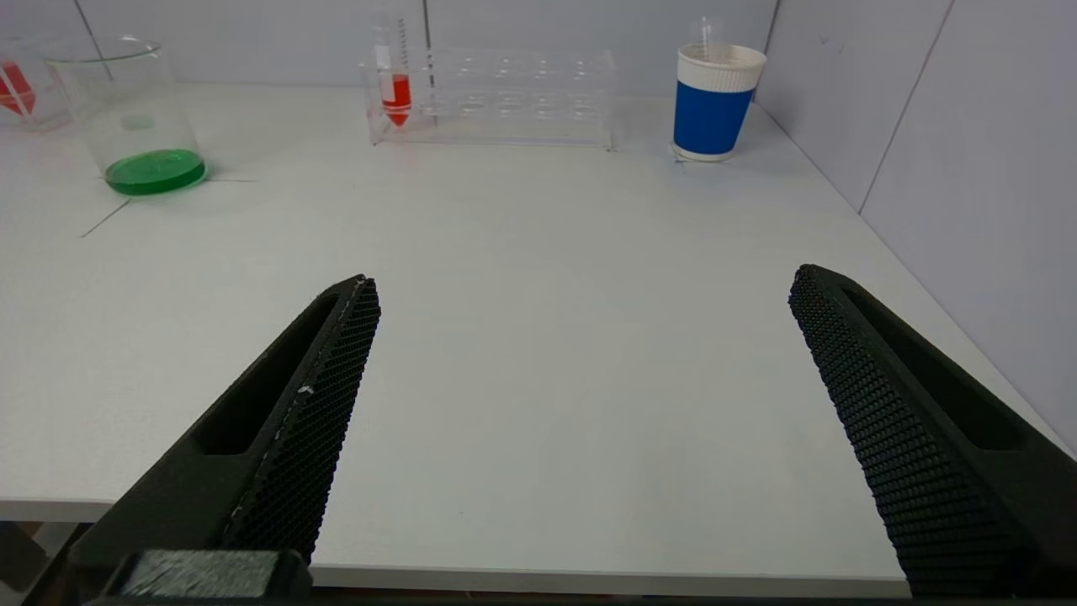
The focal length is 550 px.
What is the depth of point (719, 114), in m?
0.487
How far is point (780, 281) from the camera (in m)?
0.375
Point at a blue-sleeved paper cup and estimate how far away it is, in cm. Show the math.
Pixel: (716, 85)
Edges: (715, 161), (722, 58)
Span in the image = √((722 − 715)² + (161 − 58)²) = 103 px
Actual span ≈ 9.1 cm
Depth = focal length × actual span / span in the image = 550 × 9.1 / 103 = 48.6 cm
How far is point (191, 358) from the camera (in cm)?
30.1
